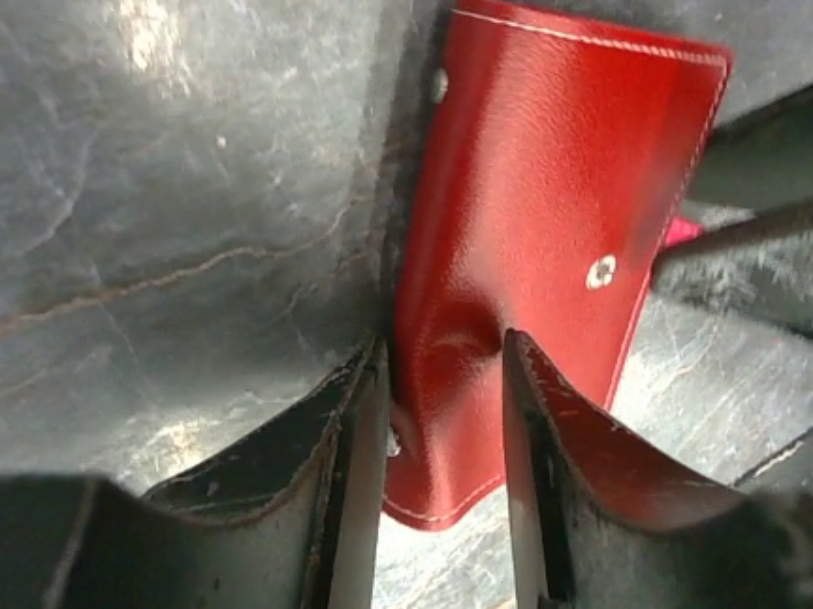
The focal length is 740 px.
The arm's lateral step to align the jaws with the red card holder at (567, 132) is 2 centimeters right.
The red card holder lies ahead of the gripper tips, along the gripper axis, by 2 centimeters.
